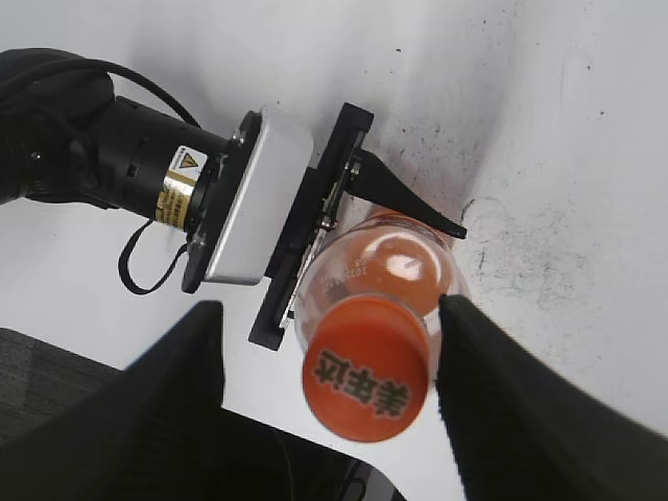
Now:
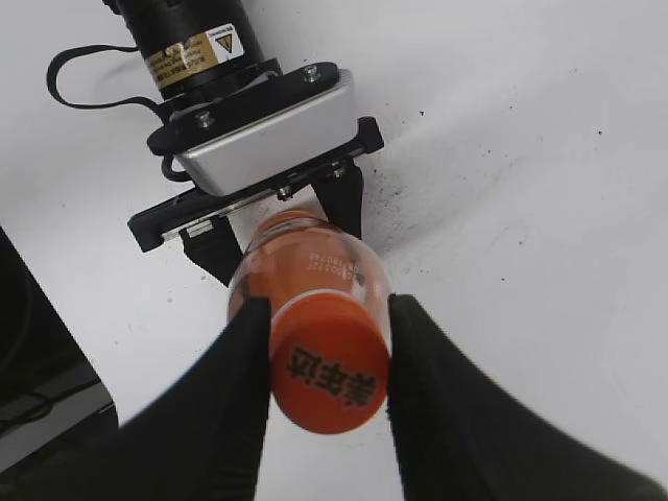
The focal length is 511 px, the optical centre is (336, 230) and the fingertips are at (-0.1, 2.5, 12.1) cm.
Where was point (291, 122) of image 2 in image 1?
[254, 185]
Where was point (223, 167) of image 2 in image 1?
[238, 261]
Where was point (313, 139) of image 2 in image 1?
[284, 179]
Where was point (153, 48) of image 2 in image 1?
[153, 210]
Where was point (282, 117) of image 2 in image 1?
[244, 188]
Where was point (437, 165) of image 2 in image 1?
[452, 76]
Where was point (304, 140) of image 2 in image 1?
[276, 189]
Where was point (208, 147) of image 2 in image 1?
[215, 258]
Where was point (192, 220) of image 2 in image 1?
[289, 298]
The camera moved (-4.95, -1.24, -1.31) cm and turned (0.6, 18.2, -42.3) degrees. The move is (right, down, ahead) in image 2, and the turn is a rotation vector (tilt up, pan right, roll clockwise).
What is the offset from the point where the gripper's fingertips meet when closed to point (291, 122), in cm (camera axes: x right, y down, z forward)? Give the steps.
Match in image 1: (254, 185)
Lens distortion: small
With the camera's turn undone = (254, 185) rotated by (-0.6, -18.2, 42.3) degrees = (146, 78)
Disparity in x = 146 - 291 = -145 px
Pixels from centre = 146 - 336 = -190 px
Depth = (focal length * move right - pixels from centre * move ahead) / disparity = (511 * (-4.95) - (-190) * (-1.31)) / (-145) = (-2529.45 - 248.9) / (-145) = -2778.35 / (-145) = 19.2 cm
Right of the camera = (x - centre x) * depth / focal length = (291 - 336) * 19.2 / 511 = -1.7 cm
Down from the camera = (y - centre y) * depth / focal length = (122 - 230) * 19.2 / 511 = -4.1 cm
Offset = (right, down, depth) - fingertips = (-1.7, -4.1, 19.2) - (-0.1, 2.5, 12.1) = (-1.6, -6.6, 7.1) cm
Between the fingers? no
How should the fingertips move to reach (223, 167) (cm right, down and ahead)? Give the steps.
Match in image 1: (238, 261)
Lens distortion: small
With the camera's turn undone = (238, 261) rotated by (-0.6, -18.2, 42.3) degrees = (71, 125)
Disparity in x = 71 - 223 = -152 px
Pixels from centre = 71 - 336 = -265 px
Depth = (focal length * move right - pixels from centre * move ahead) / disparity = (511 * (-4.95) - (-265) * (-1.31)) / (-152) = (-2529.45 - 347.15) / (-152) = -2876.6 / (-152) = 18.9 cm
Right of the camera = (x - centre x) * depth / focal length = (223 - 336) * 18.9 / 511 = -4.2 cm
Down from the camera = (y - centre y) * depth / focal length = (167 - 230) * 18.9 / 511 = -2.3 cm
Offset = (right, down, depth) - fingertips = (-4.2, -2.3, 18.9) - (-0.1, 2.5, 12.1) = (-4.1, -4.8, 6.8) cm
Between the fingers? no
